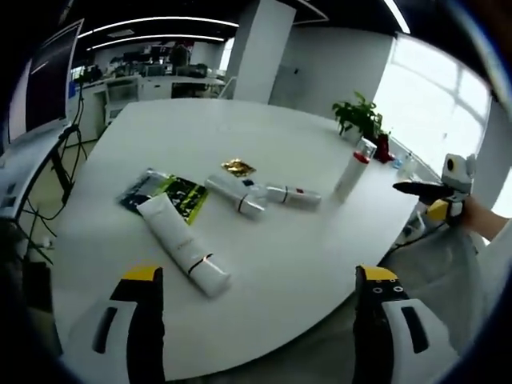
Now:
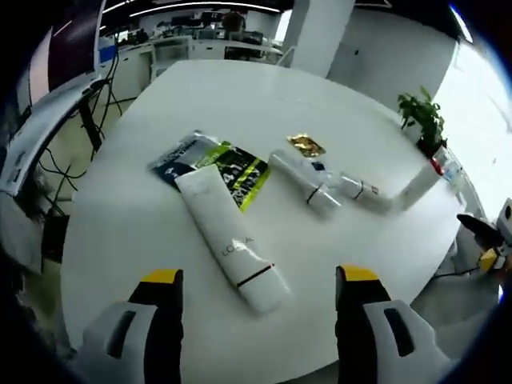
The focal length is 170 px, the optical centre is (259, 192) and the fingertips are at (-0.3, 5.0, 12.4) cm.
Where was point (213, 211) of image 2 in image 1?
[168, 225]
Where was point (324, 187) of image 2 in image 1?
[250, 198]
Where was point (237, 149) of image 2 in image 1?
[181, 179]
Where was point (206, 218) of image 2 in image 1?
[163, 231]
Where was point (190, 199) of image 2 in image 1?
[149, 220]
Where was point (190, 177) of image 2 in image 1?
[147, 203]
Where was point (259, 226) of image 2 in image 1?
[203, 233]
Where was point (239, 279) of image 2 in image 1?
[189, 268]
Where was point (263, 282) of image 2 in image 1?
[207, 268]
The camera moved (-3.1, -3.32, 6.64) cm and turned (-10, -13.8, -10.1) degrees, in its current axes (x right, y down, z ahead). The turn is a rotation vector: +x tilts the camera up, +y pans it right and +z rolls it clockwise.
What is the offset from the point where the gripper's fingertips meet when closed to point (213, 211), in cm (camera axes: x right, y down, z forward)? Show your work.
In image 1: (168, 225)
Lens distortion: significant, but it mostly cancels in the depth
With the camera's turn undone = (168, 225) rotated by (10, 13.8, 10.1) degrees = (215, 182)
Parallax in y = 182 - 211 = -29 px
Pixels from centre = 182 - 192 = -10 px
Depth = (focal length × move down - pixels from centre × move ahead) / parallax = (170 × (-3.32) - (-10) × 6.64) / (-29) = (-564.4 - (-66.4)) / (-29) = -498 / (-29) = 17.2 cm
Right of the camera ≈ -4.8 cm
Down from the camera ≈ 2.0 cm
Offset = (right, down, depth) - fingertips = (-4.8, 2.0, 17.2) - (-0.3, 5.0, 12.4) = (-4.5, -3.0, 4.8) cm
Would the fingertips close on that exact spot? no
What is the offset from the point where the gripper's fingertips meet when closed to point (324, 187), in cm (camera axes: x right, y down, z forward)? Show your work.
In image 1: (250, 198)
Lens distortion: too large to triangulate
Depth by eye ≈ 22.2 cm
Right of the camera ≈ 8.9 cm
Down from the camera ≈ -0.6 cm
Offset = (right, down, depth) - fingertips = (8.9, -0.6, 22.2) - (-0.3, 5.0, 12.4) = (9.2, -5.6, 9.8) cm
Would the fingertips close on that exact spot? no
